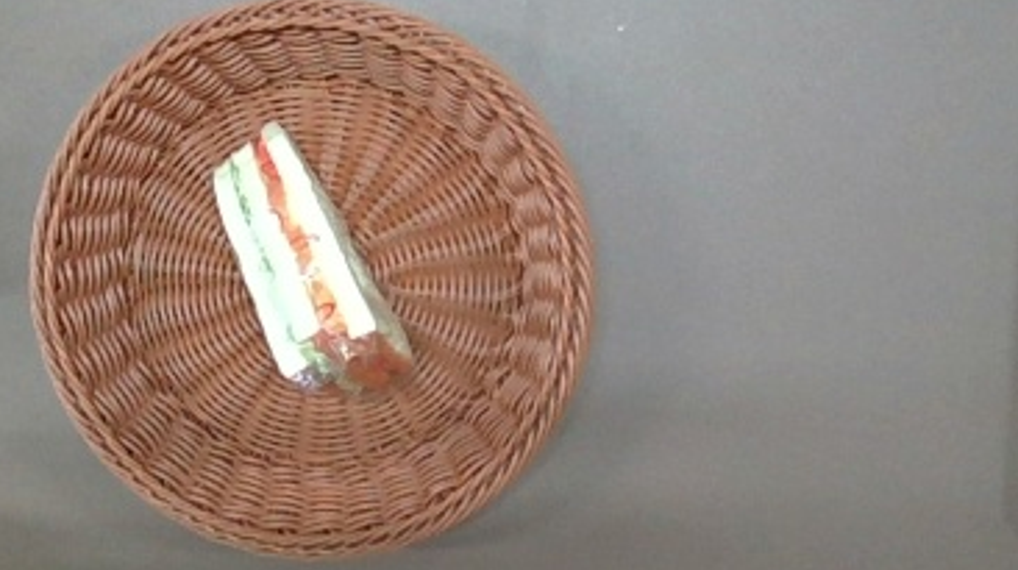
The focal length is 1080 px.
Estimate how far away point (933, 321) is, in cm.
61.6
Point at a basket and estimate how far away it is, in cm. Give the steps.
Position in the image: (137, 401)
Edges: (114, 78), (513, 477)
Apparent span = √((513 − 114)² + (477 − 78)²) = 564 px
True span ≈ 29.2 cm
Depth = focal length × true span / apparent span = 1080 × 29.2 / 564 = 55.9 cm
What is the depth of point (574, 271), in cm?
55.8
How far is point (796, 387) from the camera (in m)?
0.623
